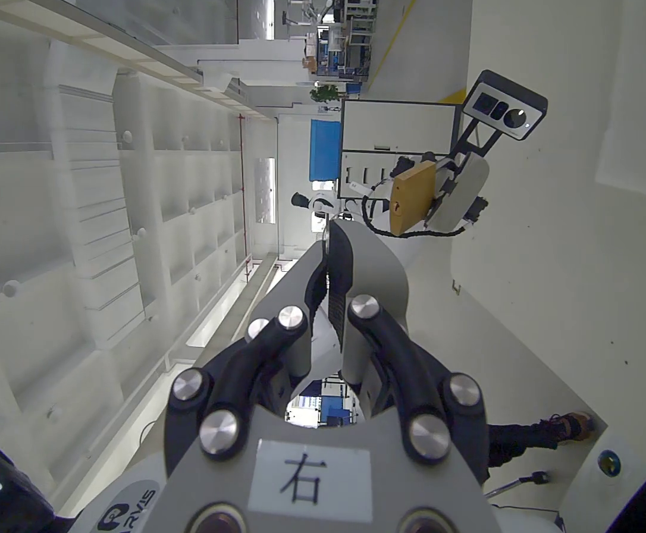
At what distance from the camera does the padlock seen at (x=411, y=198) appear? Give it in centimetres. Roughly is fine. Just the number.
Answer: 19
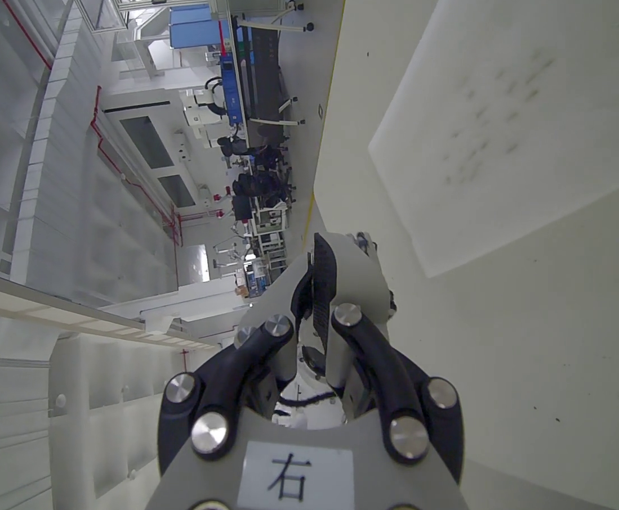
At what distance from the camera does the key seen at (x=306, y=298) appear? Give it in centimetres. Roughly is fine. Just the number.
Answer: 11
